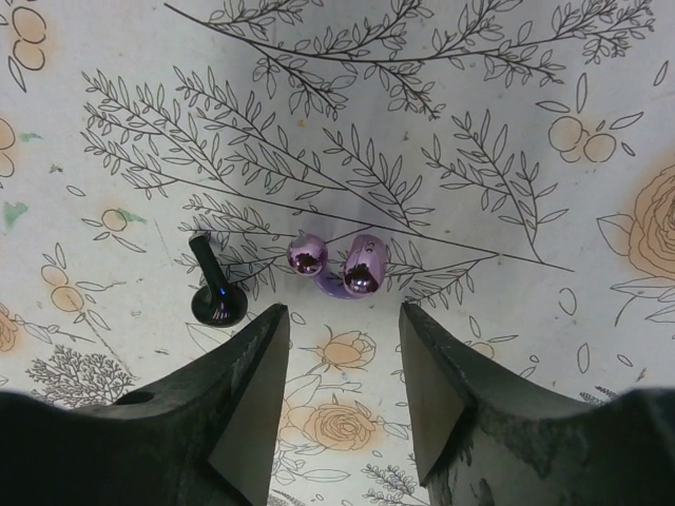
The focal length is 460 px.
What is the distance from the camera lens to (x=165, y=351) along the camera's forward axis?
175 millimetres

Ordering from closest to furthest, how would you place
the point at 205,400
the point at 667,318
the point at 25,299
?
the point at 205,400, the point at 667,318, the point at 25,299

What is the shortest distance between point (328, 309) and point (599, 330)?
9.1 centimetres

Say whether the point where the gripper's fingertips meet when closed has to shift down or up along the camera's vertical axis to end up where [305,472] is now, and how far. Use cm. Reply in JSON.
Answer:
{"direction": "down", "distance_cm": 7.6}

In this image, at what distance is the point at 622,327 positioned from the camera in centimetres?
14.7

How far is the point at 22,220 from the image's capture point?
156 millimetres

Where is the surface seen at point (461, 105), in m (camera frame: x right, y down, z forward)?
(0.034, -0.040, 0.123)

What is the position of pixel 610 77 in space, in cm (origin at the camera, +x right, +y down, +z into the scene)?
(7.0, -4.5, 11.5)

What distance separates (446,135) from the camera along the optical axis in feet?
0.416

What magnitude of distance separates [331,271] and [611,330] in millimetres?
95

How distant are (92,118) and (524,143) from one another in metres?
0.126

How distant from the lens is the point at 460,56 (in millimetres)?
117

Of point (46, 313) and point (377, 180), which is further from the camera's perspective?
point (46, 313)

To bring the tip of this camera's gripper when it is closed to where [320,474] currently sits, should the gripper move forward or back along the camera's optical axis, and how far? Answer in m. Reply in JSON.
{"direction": "forward", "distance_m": 0.048}

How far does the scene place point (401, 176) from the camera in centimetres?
13.3

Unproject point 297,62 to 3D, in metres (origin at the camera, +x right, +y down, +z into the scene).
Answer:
(-0.011, -0.051, 0.123)

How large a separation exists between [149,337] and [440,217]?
0.116 meters

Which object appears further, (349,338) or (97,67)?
(349,338)

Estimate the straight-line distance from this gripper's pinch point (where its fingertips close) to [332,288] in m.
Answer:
0.010

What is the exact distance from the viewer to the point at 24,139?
0.143 metres

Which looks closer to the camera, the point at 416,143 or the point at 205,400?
the point at 205,400

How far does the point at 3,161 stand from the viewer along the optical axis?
14.7 cm

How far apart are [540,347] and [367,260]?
7.1cm

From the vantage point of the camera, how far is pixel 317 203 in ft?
0.461

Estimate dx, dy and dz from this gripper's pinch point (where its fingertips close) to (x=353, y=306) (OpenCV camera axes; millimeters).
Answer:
(4, -2, 7)

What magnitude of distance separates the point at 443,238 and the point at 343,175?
0.037m

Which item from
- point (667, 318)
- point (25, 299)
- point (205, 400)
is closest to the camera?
point (205, 400)
